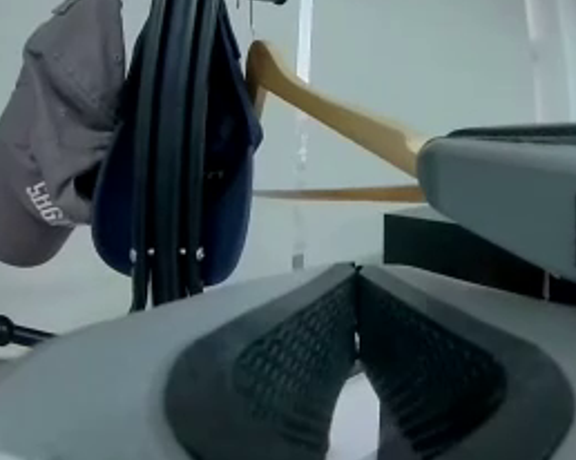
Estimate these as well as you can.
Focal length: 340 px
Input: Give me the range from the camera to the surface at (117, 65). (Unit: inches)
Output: 10.1 inches
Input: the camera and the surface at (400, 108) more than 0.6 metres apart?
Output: yep
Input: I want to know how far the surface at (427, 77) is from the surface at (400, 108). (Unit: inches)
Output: 8.1 inches
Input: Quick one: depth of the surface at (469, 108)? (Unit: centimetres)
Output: 123.2 centimetres
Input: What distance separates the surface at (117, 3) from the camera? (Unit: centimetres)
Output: 24.5 centimetres
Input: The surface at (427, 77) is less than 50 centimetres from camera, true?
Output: nope
